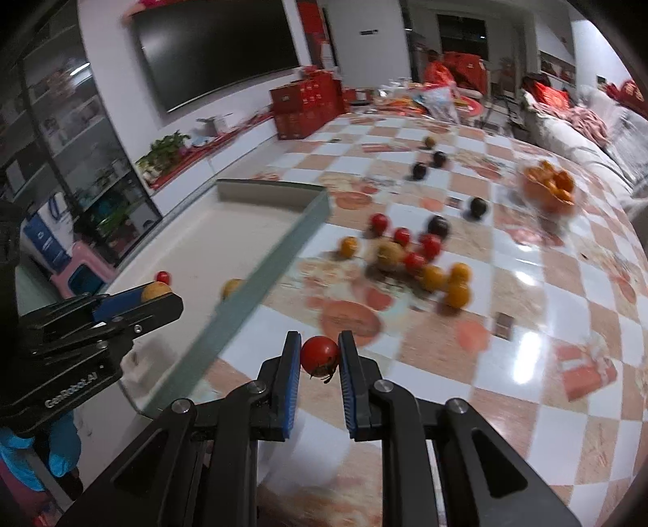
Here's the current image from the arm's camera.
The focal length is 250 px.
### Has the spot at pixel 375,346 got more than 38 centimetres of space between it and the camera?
no

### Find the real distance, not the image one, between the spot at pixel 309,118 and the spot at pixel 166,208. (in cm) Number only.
151

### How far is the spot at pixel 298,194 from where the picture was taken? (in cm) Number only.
30

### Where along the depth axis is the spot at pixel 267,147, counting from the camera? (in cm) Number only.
206

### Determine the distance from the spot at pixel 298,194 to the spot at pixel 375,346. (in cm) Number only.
21

